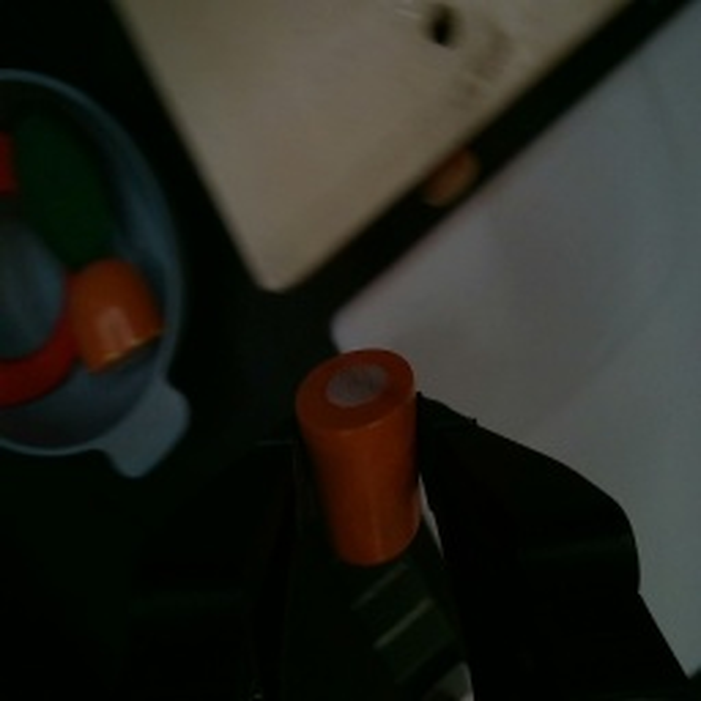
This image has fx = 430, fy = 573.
### Give the depth of the point at (179, 592) relative to the camera.
Approx. 2.7 inches

### Between the point at (565, 549) and the point at (214, 606), what's the distance?
Approx. 2.3 inches

### What's the z-distance of the point at (617, 551) from the camera?
Approx. 2.8 inches

### Check: the point at (554, 557) nearer than 7 inches to camera? (yes/no)
Yes

### Can you tell how far the point at (214, 606) is from the camera?
Approx. 2.7 inches

### What depth would a depth sensor at the camera report for the point at (565, 549)?
Approx. 2.8 inches

### Measure the straight-line distance from the point at (617, 551) to the point at (554, 557).
Approx. 0.4 inches

